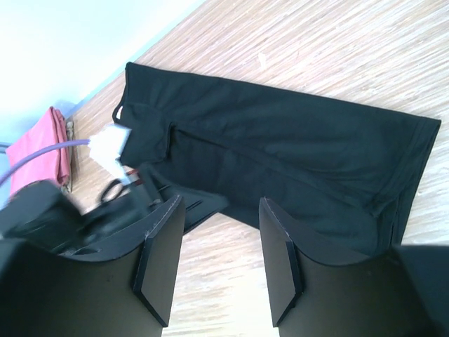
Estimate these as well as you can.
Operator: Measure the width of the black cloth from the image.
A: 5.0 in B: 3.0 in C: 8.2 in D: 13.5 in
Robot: C: 8.2 in
